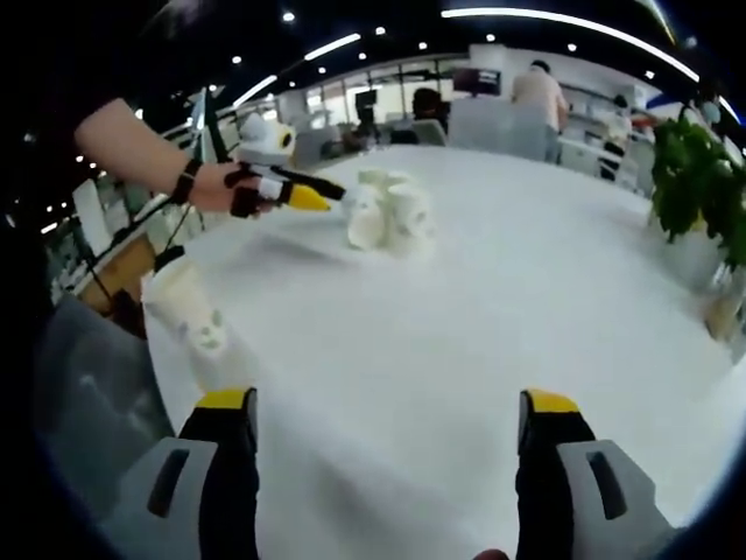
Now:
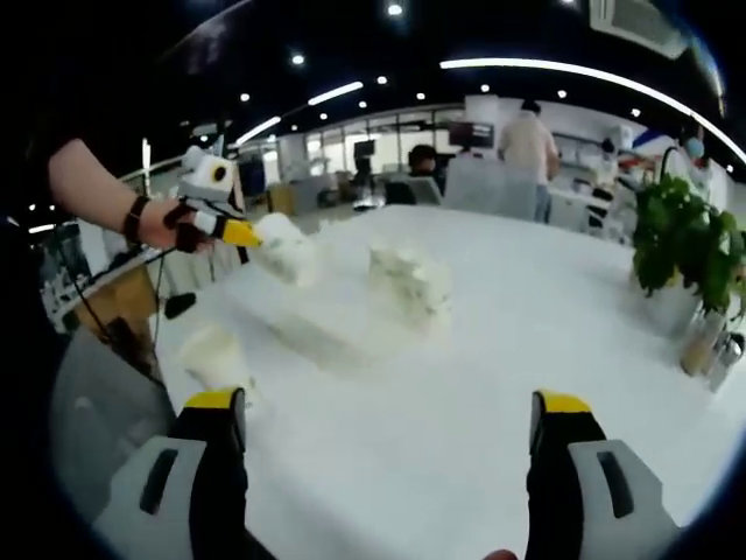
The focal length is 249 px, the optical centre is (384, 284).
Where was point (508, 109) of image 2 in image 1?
[516, 59]
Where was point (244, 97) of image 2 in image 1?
[235, 59]
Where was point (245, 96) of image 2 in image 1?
[237, 58]
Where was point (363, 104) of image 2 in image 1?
[362, 56]
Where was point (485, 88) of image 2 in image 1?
[491, 37]
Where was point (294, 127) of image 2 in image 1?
[292, 84]
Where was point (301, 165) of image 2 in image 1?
[302, 119]
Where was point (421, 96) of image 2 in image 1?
[423, 45]
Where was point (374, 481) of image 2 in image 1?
[346, 440]
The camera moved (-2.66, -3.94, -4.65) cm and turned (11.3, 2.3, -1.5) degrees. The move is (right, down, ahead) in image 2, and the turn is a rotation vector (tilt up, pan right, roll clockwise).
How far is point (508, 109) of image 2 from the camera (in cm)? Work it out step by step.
In image 1: (516, 59)
Lens distortion: too large to triangulate
Depth by eye ≈ 335.0 cm
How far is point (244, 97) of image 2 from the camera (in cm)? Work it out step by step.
In image 1: (235, 59)
Lens distortion: too large to triangulate
Depth by eye ≈ 306.8 cm
